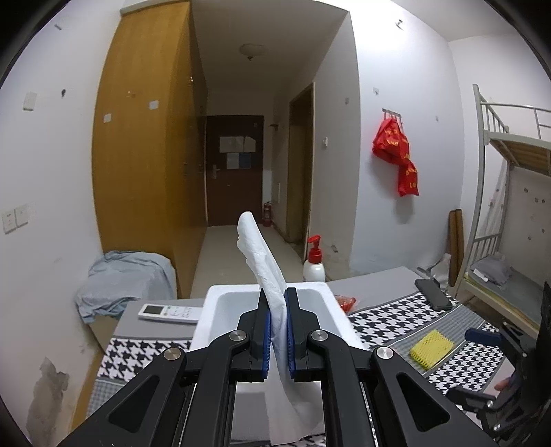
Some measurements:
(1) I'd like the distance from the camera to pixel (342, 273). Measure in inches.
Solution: 65.7 in
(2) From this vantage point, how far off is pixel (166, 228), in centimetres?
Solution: 125.3 cm
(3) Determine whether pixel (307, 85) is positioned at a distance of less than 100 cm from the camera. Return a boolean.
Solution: false
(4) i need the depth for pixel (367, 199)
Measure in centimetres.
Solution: 140.6 cm
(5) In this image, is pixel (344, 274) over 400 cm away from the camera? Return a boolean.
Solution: false
